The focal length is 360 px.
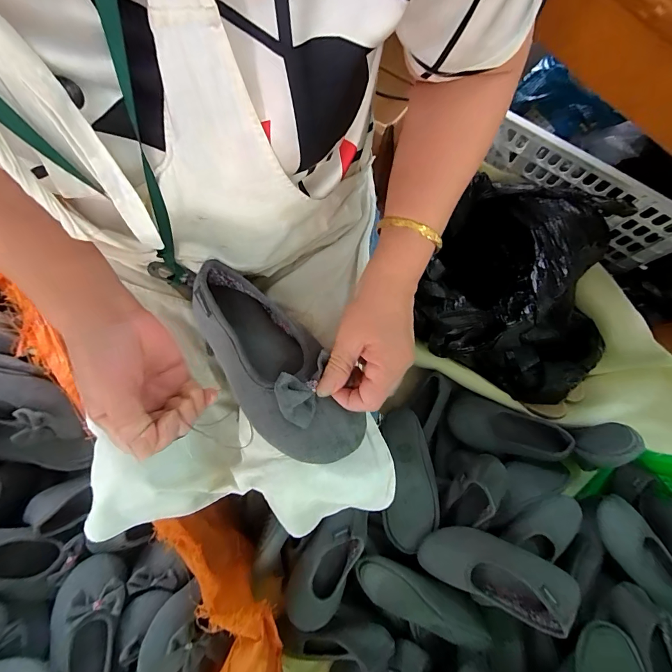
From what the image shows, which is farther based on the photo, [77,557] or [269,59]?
[77,557]

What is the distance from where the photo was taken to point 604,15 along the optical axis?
0.41 metres

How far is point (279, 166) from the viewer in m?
0.23

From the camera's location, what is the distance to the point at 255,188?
0.801 feet

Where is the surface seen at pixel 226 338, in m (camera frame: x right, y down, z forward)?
(-0.109, 0.002, 0.357)

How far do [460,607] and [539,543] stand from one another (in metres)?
0.18

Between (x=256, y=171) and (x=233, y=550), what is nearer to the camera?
(x=256, y=171)

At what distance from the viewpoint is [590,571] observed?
67.2 centimetres

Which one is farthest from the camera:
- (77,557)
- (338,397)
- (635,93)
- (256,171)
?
(77,557)

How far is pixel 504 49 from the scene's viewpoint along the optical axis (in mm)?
247

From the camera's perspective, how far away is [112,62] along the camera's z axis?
0.554 ft

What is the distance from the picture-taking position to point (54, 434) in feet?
1.90

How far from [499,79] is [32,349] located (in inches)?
25.85

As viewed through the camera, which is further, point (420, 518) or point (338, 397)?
point (420, 518)

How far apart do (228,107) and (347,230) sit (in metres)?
0.23

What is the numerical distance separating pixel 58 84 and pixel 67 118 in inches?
0.55

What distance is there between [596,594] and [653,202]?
722 millimetres

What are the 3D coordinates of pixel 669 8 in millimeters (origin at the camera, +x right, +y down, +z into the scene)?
(314, -308, 336)

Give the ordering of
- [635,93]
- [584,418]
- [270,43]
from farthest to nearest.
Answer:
[584,418], [635,93], [270,43]

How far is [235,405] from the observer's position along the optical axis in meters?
0.46

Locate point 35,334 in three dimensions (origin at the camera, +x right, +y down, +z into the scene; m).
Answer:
(-0.440, -0.002, 0.524)

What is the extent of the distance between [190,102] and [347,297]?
0.25m

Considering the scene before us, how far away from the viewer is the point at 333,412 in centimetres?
32.2
